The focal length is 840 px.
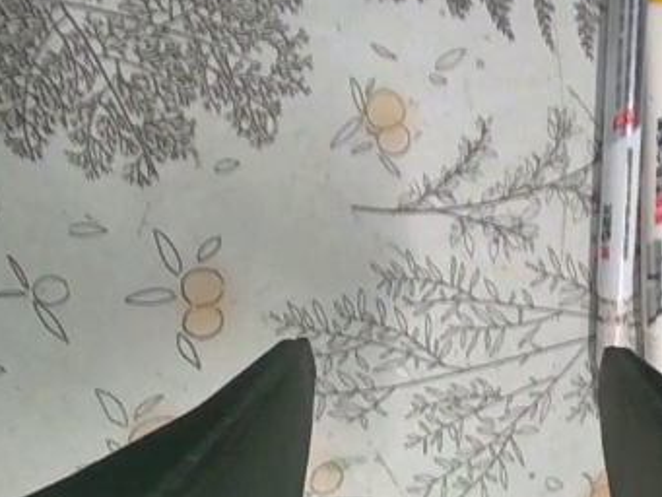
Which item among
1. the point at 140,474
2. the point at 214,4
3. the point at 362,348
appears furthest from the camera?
the point at 362,348

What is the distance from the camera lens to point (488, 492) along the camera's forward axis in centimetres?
22.9

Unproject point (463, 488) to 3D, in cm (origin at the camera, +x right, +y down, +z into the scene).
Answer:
(3.7, 6.6, 22.6)

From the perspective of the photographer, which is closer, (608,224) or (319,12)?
(319,12)

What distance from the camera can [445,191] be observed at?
0.214 meters

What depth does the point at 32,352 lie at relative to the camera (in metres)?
0.191

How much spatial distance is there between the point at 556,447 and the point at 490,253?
0.062m

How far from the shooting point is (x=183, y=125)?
19.4cm

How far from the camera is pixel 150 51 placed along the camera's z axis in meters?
0.190

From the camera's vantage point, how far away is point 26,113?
0.606 ft

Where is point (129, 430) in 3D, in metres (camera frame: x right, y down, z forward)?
(-0.044, 0.041, 0.199)

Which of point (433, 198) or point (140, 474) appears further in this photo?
point (433, 198)

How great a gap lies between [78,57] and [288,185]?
0.170ft

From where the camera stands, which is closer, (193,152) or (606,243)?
(193,152)

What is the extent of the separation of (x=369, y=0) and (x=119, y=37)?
5.8 centimetres

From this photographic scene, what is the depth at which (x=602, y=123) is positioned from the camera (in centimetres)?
22.2

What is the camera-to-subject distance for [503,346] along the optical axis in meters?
0.224

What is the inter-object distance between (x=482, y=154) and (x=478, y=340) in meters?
0.050

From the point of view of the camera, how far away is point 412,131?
0.688 feet

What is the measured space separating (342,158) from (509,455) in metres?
0.096

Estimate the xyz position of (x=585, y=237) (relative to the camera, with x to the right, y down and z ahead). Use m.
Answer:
(0.072, -0.003, 0.228)

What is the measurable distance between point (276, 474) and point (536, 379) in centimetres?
12.6

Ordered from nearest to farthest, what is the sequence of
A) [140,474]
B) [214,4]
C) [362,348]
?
[140,474]
[214,4]
[362,348]
